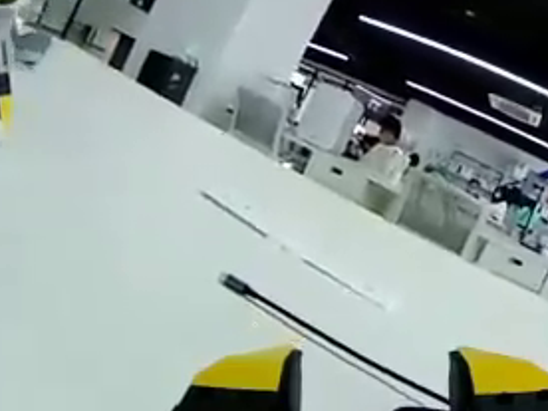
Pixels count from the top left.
If I'm looking through this camera, how far away is the spot at (38, 296)? Measure in centimetres.
Roughly 22.0 cm.
Between the spot at (386, 308) and the spot at (493, 84), how far is it? Measure in centimetres.
Roughly 453.3 cm.
How far would I have to move to get from the spot at (38, 296) to the spot at (411, 243) in a straight line? Measure in centimetres.
Roughly 82.4 cm.
Please tell me whether the spot at (211, 155) or the spot at (493, 84) is farther from the camera.
The spot at (493, 84).
I'm wondering how far the spot at (211, 155) is from the spot at (517, 155). Measure in centimetres.
Roughly 428.3 cm.
What's the depth of the spot at (386, 308) in this frame? Measure in centimetres.
Roughly 45.3 cm.
Let me know the depth of the spot at (130, 318). Measure in centimetres.
Roughly 25.0 cm.
